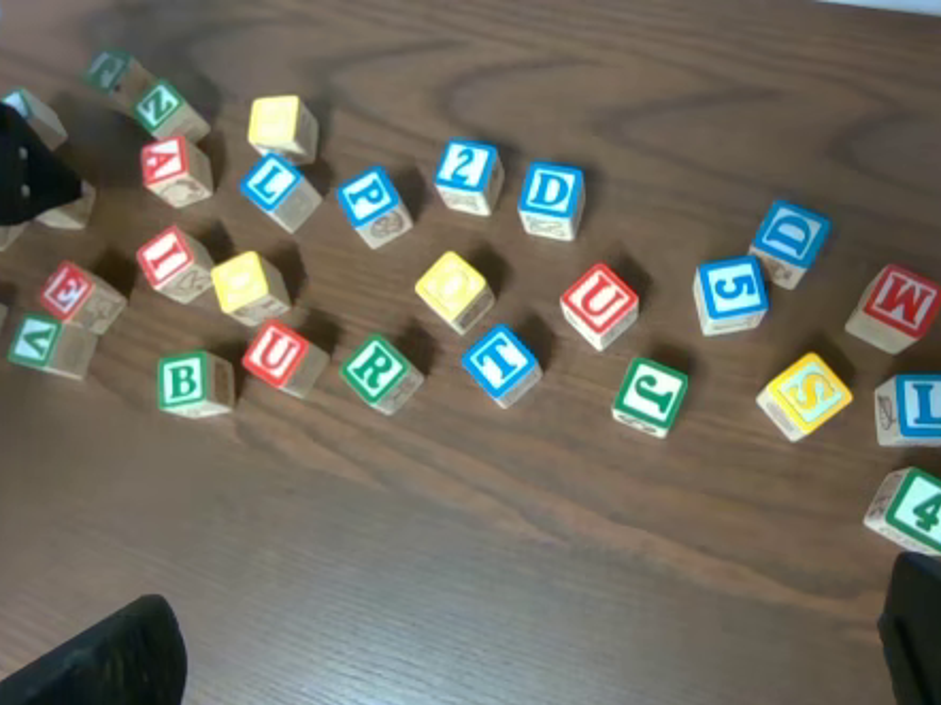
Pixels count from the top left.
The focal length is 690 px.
1. What distance along the pointing axis separates the jaws from the yellow-faced cube at (803, 397) in millimetres?
Still 228 mm.
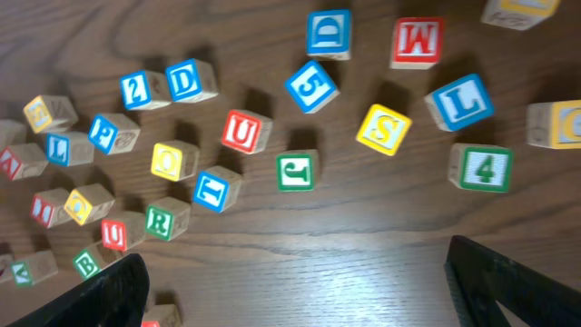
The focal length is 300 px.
2. What distance along the pointing axis separates the jaws from the yellow-faced cube at (386, 125) in millimetres?
Still 134 mm.
